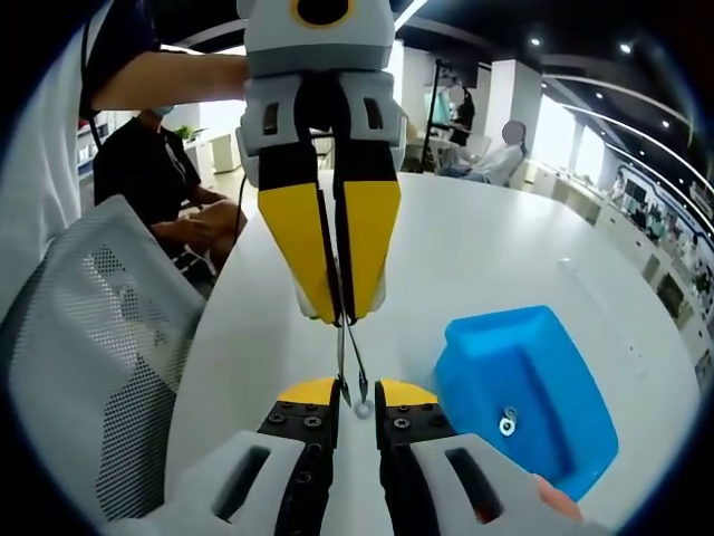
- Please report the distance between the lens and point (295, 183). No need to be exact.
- 8 centimeters.
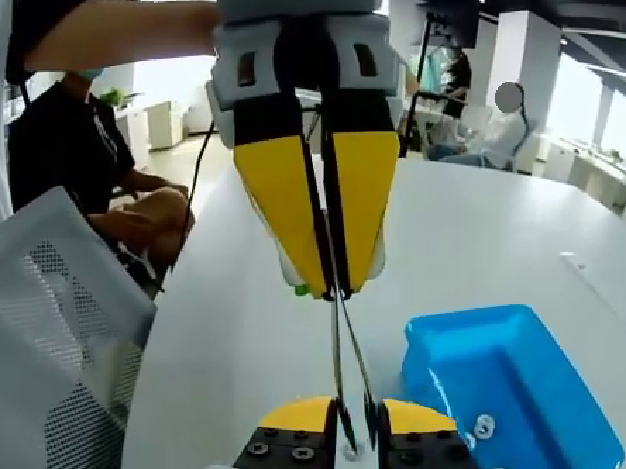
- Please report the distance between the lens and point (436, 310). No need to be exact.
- 27 centimeters.
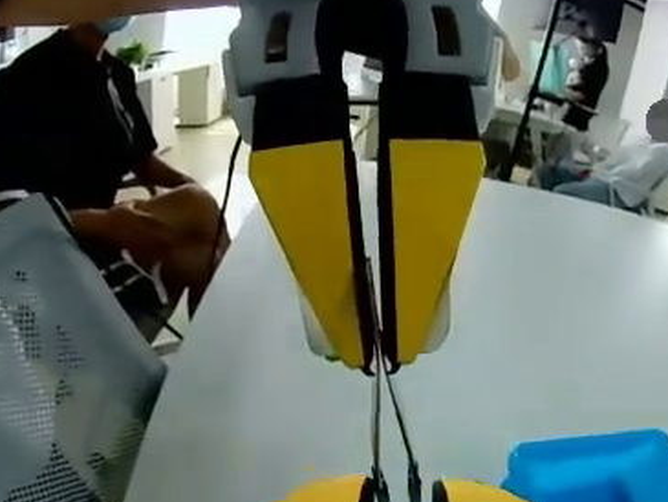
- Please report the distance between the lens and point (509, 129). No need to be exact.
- 218 centimeters.
